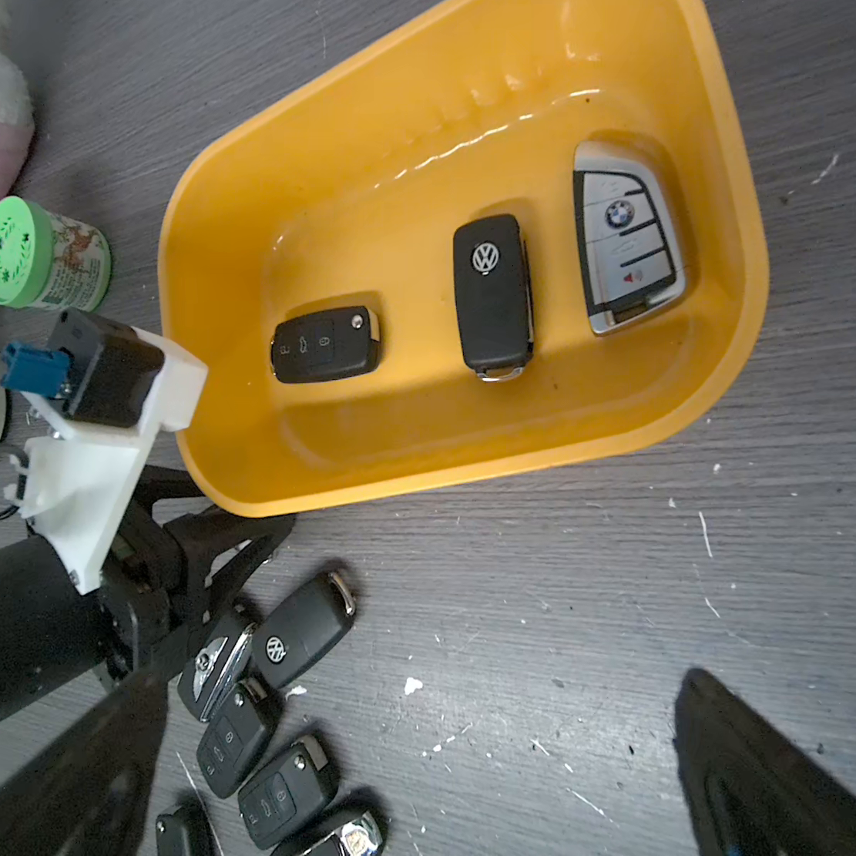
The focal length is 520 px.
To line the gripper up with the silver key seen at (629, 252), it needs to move 7.6cm to the right.
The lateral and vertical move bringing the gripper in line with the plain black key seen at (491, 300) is 2.3cm to the right and 2.1cm up.
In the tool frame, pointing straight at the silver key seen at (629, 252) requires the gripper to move up.
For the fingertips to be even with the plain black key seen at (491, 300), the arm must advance 16.0cm.
